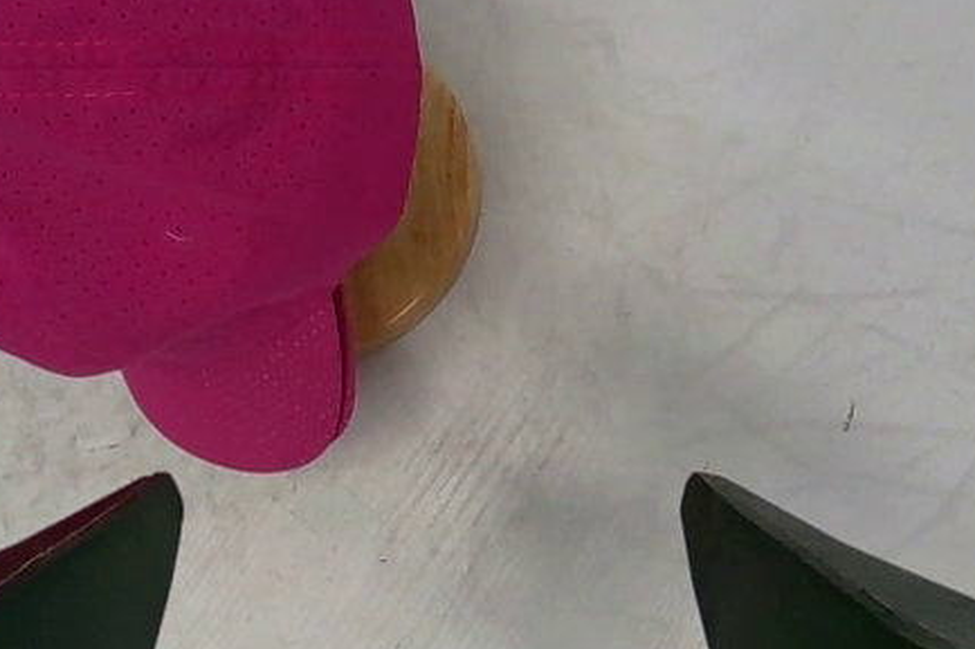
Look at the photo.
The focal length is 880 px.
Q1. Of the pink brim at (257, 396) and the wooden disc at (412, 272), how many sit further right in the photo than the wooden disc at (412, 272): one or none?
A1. none

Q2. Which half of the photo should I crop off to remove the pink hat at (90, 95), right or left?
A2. left

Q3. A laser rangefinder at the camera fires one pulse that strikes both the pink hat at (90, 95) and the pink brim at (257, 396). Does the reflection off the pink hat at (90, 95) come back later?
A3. no

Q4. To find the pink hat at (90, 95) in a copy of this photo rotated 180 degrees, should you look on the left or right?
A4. right

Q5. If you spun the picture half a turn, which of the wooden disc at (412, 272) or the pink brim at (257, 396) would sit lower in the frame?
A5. the wooden disc

